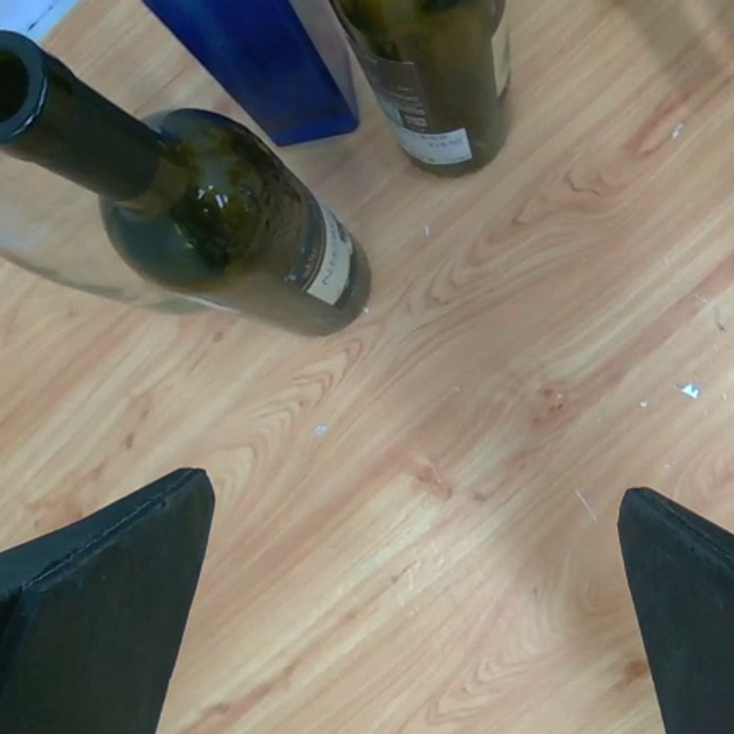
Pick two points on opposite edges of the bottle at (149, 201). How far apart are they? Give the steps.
Physical span ≈ 6.1 cm
Opposite edges: (123, 255), (196, 110)
Span in the image = √((196 − 123)² + (255 − 110)²) = 162 px
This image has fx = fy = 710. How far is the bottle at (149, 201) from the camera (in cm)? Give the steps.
Distance from the camera = focal length × physical span / span in the image = 710 × 6.1 / 162 = 26.7 cm
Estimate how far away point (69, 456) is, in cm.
49.2
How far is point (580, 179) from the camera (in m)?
0.44
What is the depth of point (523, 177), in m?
0.45
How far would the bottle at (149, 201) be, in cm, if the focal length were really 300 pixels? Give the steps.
Distance from the camera = focal length × physical span / span in the image = 300 × 6.1 / 162 = 11.3 cm
